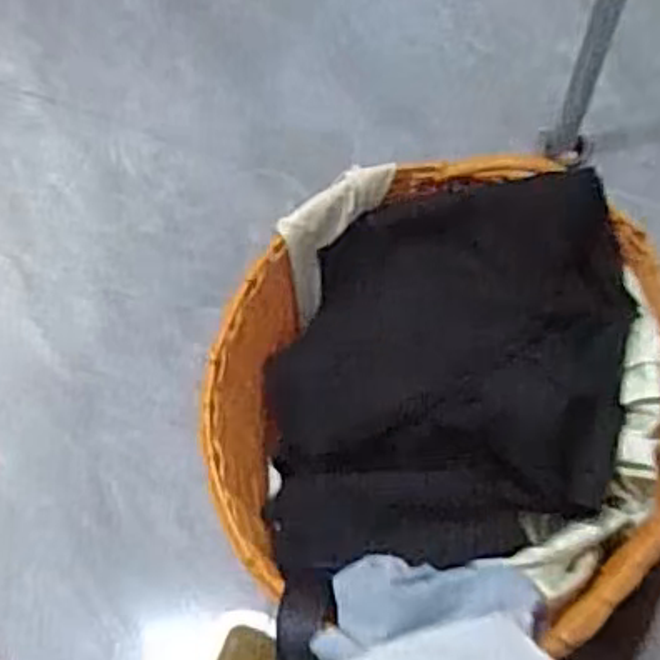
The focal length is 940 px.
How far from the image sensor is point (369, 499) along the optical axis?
29.87 inches

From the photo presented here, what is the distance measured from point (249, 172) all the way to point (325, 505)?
685mm

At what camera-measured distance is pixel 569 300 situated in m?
0.780

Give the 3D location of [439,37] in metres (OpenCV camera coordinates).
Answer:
(0.172, -0.461, 1.465)

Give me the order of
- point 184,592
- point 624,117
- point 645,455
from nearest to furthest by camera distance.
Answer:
point 645,455, point 184,592, point 624,117

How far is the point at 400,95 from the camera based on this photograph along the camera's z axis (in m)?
1.433

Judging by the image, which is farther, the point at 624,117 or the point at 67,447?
the point at 624,117

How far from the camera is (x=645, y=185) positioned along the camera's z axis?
1323 mm

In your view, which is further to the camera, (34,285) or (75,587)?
(34,285)

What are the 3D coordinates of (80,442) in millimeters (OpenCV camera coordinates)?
(-305, 138, 1166)

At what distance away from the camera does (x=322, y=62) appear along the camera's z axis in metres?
1.478

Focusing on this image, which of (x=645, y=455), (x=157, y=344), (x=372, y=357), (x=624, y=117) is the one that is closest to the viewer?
(x=645, y=455)

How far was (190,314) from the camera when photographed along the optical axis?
1229 mm

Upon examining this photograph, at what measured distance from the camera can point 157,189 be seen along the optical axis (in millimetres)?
1340

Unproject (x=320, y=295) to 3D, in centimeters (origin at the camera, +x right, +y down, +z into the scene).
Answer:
(-0.8, -3.1, 83.7)

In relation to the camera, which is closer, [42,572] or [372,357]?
[372,357]

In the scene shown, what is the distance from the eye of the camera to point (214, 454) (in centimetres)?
71.0

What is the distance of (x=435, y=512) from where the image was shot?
737 mm

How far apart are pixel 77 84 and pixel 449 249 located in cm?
86.9

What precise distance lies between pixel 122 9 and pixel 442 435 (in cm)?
106.8

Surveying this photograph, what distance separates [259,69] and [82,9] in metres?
0.313

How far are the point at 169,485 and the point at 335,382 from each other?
40.0 centimetres

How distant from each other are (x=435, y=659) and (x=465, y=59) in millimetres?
1108
